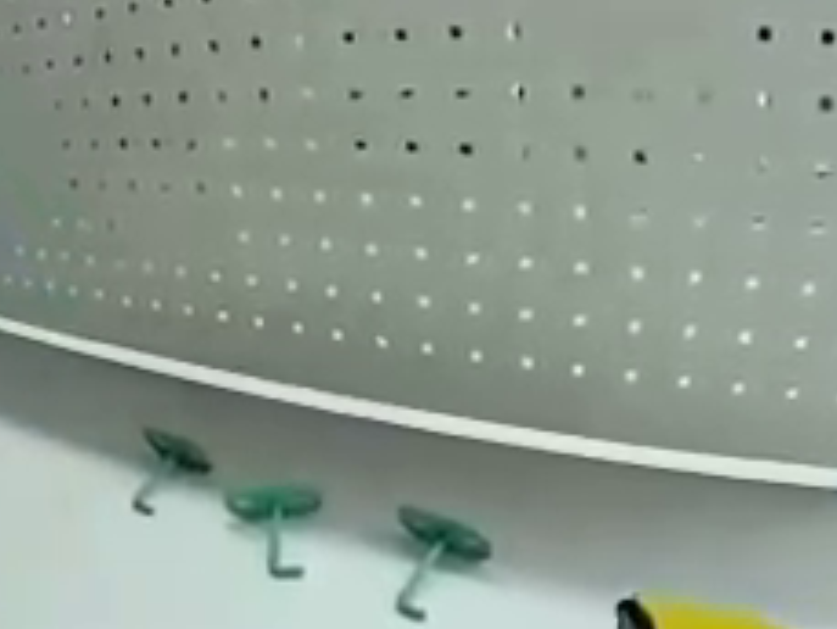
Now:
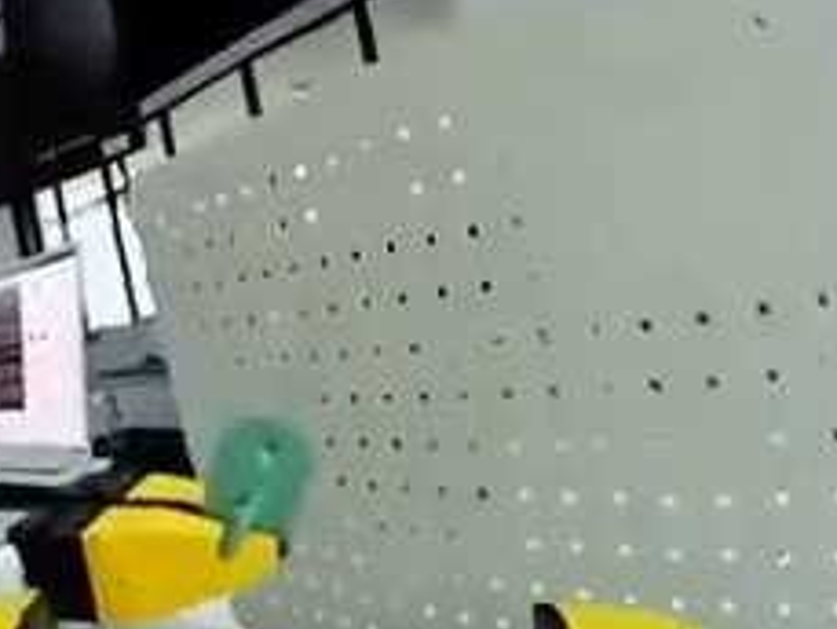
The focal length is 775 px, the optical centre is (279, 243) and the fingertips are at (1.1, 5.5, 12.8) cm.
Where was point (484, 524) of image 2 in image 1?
[200, 218]
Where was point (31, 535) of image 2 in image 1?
out of view
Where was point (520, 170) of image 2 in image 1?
out of view
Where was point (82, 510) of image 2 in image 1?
out of view
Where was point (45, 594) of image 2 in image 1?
out of view
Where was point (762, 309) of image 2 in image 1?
[473, 31]
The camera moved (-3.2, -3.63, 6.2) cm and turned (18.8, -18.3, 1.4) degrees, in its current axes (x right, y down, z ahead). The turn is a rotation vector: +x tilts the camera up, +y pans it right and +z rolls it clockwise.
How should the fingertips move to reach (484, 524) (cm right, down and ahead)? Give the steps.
In image 1: (200, 218)
Lens distortion: too large to triangulate
Estimated depth ≈ 36.5 cm
Right of the camera ≈ 10.4 cm
Down from the camera ≈ 14.3 cm
From the fingertips = (right, down, depth) − fingertips = (10.4, 14.3, 36.5) − (1.1, 5.5, 12.8) = (9.3, 8.8, 23.7) cm
If I closed now, would that point be between the fingertips? no
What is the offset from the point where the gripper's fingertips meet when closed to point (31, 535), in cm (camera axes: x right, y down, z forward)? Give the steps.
In image 1: out of view, so can't triangulate
Estimated depth ≈ 17.9 cm
Right of the camera ≈ -6.3 cm
Down from the camera ≈ 7.4 cm
From the fingertips = (right, down, depth) − fingertips = (-6.3, 7.4, 17.9) − (1.1, 5.5, 12.8) = (-7.4, 1.9, 5.1) cm
If I closed now, would that point be between the fingertips? no
